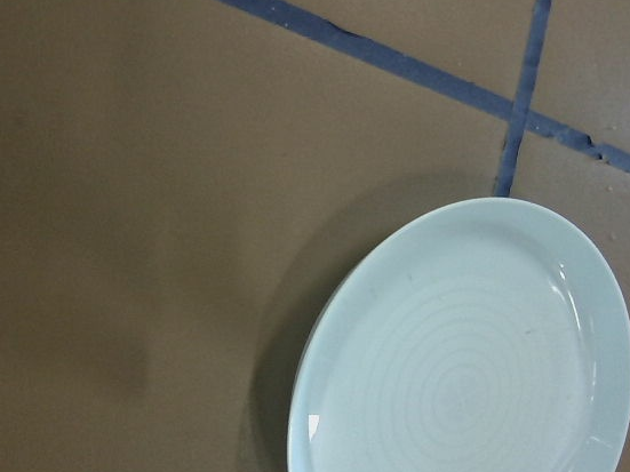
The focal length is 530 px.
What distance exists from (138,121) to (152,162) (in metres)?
0.015

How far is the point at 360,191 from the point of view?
0.732ft

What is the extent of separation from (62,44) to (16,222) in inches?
2.38

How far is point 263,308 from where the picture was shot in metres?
0.209

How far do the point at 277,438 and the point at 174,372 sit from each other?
0.170 feet

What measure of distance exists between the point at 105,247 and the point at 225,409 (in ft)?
0.252

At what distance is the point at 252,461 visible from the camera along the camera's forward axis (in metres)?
0.210

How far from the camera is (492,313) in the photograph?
253 millimetres

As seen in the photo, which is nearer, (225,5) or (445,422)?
(225,5)

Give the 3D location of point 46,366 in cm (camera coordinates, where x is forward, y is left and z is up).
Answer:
(17.9, 9.1, -4.4)

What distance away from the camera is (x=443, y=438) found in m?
0.246

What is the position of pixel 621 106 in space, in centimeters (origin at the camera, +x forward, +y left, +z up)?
(28.3, -16.2, 6.8)

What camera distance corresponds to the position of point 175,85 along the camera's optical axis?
0.191 metres

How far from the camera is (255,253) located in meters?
0.206

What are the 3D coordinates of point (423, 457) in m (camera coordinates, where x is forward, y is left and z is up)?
(0.242, -0.050, -0.101)

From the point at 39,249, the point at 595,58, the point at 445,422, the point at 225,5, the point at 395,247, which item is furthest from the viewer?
the point at 595,58

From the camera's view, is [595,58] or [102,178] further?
[595,58]

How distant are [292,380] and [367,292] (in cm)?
4.7

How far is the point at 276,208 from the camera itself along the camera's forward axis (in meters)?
0.208

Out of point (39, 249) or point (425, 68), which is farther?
point (425, 68)

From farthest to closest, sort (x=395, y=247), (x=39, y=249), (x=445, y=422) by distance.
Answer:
(x=445, y=422)
(x=395, y=247)
(x=39, y=249)

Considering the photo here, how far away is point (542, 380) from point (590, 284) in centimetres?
5.4

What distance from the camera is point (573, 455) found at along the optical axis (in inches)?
10.96
